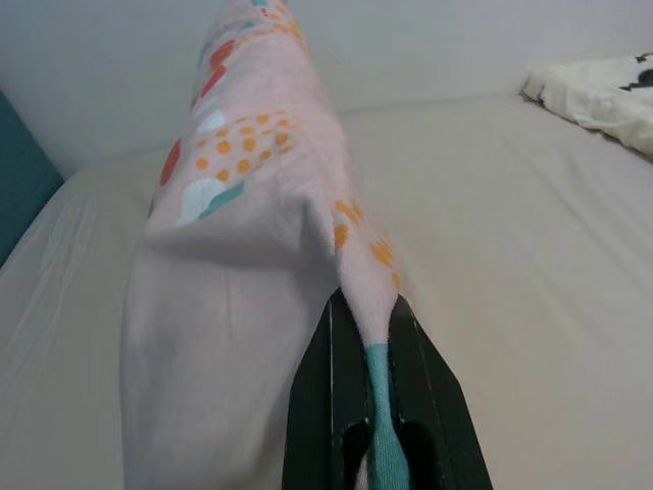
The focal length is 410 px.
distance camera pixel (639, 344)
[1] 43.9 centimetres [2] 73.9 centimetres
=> 1
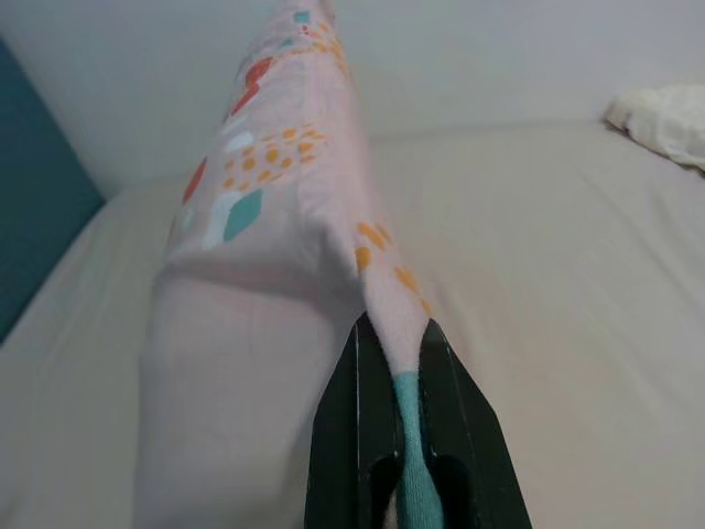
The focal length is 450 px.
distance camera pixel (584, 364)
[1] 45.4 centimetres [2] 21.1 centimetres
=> 1
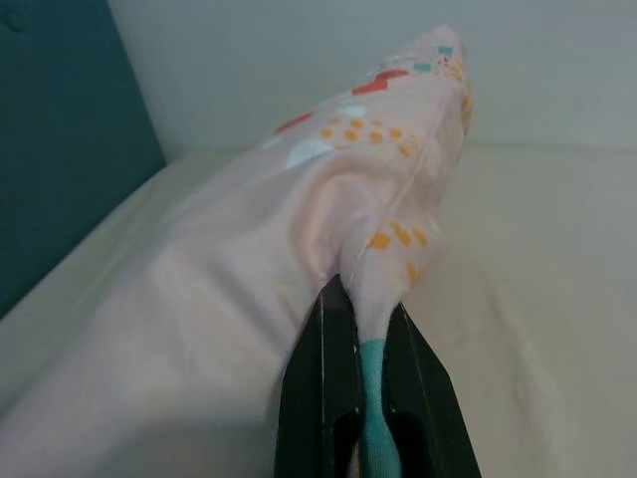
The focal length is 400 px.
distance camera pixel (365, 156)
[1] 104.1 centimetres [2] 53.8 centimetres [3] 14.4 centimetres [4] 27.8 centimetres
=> 3
